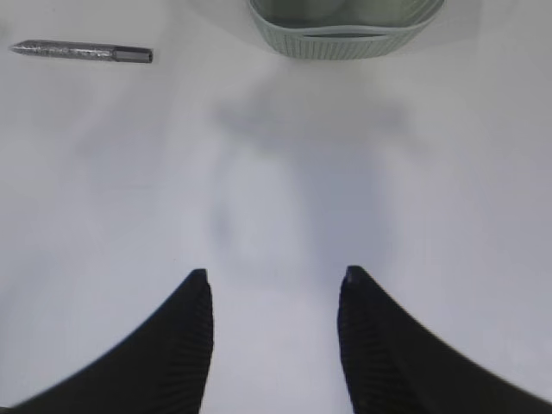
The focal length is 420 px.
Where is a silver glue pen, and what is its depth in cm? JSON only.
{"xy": [33, 47], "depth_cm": 39.4}
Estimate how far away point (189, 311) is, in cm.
9.2
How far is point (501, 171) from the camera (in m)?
0.381
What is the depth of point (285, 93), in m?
0.392
